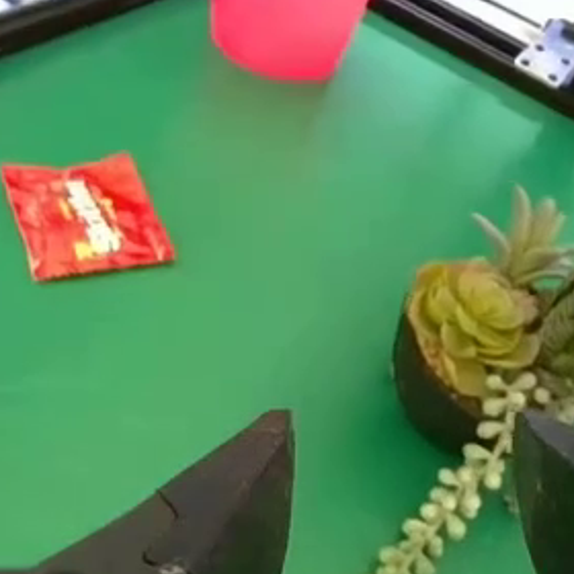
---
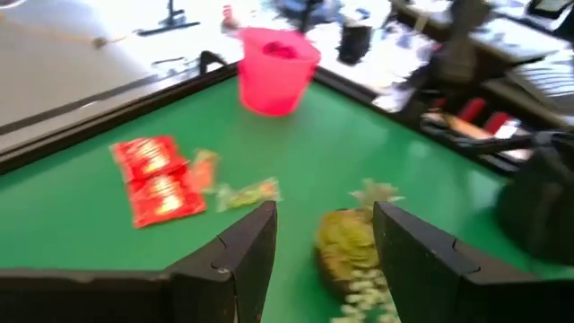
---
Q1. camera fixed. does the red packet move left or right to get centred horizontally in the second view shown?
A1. right

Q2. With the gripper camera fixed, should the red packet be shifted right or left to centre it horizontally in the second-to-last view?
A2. right

